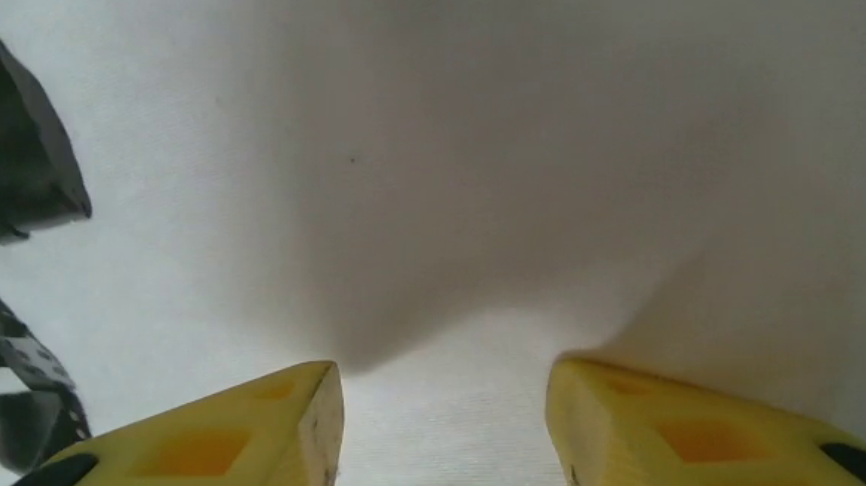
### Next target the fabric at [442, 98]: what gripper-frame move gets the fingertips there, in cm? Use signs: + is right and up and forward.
(-0.2, 4.6, 0.6)

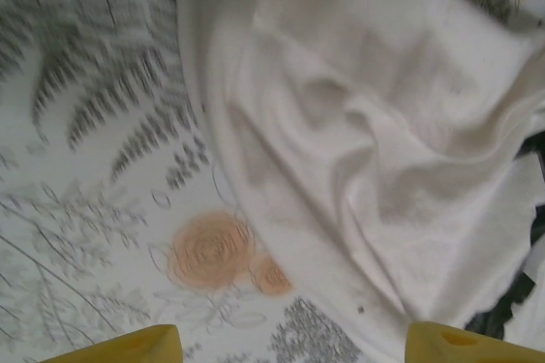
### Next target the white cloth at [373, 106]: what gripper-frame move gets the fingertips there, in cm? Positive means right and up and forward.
(4.1, 3.2, 12.2)

